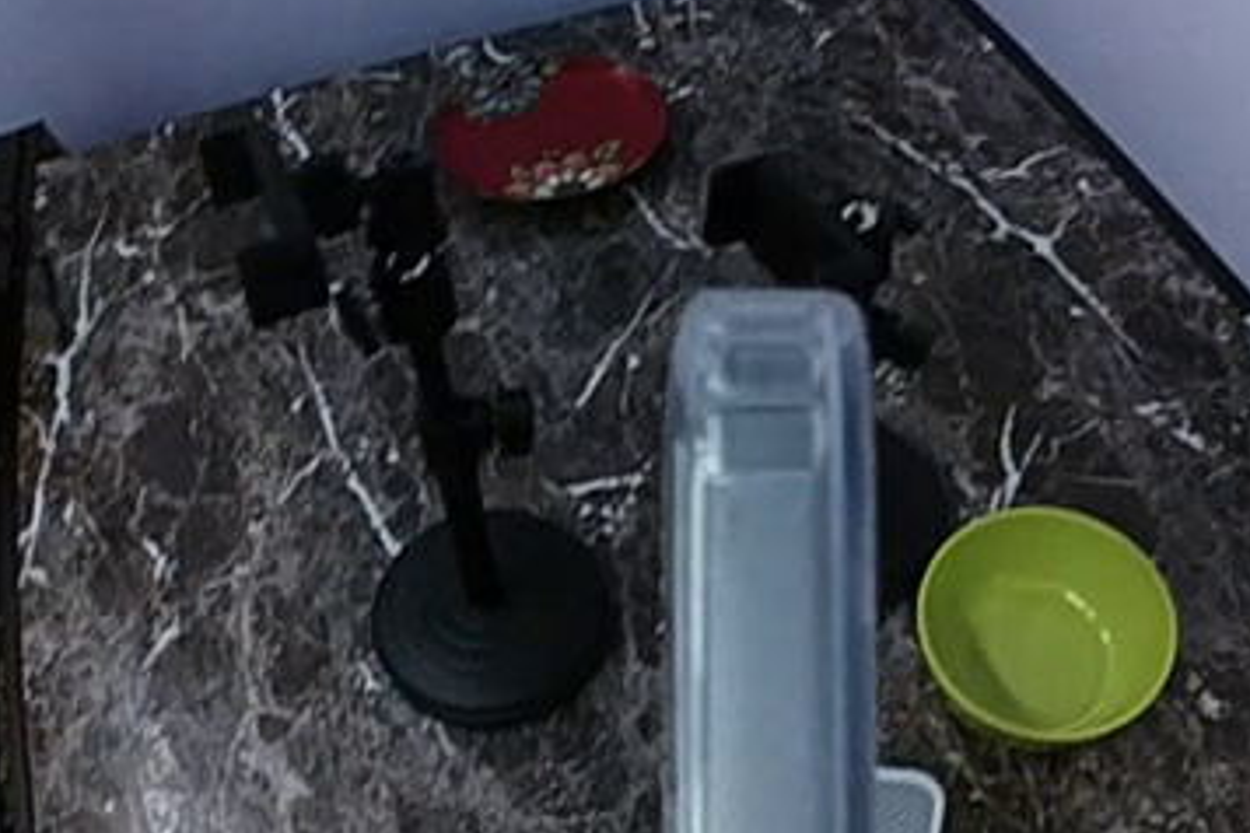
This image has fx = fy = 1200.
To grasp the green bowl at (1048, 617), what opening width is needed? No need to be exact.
11 cm.
